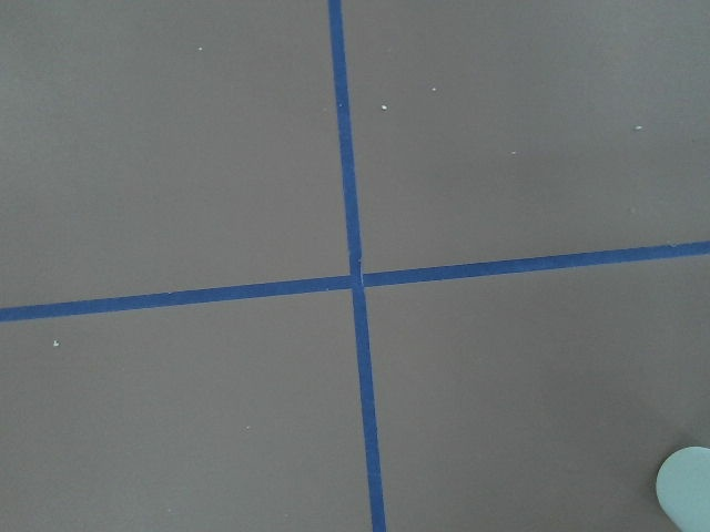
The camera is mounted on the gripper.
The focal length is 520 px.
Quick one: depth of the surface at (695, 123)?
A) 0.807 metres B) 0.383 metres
B
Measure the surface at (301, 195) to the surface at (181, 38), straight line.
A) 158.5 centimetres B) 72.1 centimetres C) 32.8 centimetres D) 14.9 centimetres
D
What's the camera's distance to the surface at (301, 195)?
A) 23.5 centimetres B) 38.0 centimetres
B
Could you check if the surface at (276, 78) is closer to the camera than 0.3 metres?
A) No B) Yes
A
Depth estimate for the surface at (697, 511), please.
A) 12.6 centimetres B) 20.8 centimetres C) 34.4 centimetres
C
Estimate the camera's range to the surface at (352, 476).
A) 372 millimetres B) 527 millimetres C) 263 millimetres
A
